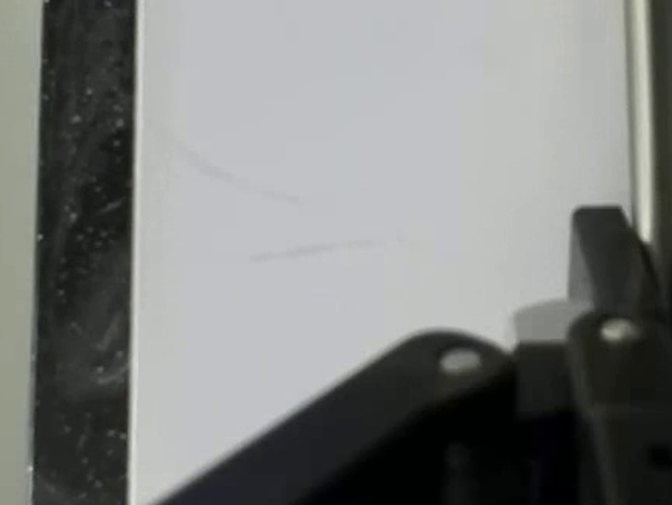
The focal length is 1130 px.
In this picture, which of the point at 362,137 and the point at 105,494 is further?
the point at 105,494

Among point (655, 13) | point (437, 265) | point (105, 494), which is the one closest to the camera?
point (655, 13)

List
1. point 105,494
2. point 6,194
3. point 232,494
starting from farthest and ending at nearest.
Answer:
point 6,194, point 105,494, point 232,494

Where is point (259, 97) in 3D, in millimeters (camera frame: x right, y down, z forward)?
(-13, -26, 190)

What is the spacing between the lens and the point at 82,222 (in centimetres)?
30.2

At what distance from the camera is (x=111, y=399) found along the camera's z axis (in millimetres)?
301

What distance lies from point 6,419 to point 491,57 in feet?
2.585

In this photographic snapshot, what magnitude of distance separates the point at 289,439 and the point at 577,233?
0.065m

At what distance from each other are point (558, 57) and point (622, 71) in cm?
1.1

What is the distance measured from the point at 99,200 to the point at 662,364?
0.680 ft

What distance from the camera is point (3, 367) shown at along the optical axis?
907 mm

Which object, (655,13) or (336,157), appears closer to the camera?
(655,13)

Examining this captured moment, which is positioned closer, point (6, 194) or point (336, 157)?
point (336, 157)

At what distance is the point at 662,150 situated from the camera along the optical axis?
15.3 centimetres

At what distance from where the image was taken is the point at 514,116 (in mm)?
184

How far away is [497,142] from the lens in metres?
0.185

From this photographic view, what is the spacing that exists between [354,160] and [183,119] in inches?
1.16

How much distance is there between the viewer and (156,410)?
19.0 cm

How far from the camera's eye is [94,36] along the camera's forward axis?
30.2 centimetres

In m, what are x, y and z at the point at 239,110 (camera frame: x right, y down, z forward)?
(-0.016, -0.024, 0.190)

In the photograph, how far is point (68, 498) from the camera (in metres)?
0.301

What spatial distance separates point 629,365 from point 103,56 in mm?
214

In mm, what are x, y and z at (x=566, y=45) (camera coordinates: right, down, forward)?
(38, -35, 184)
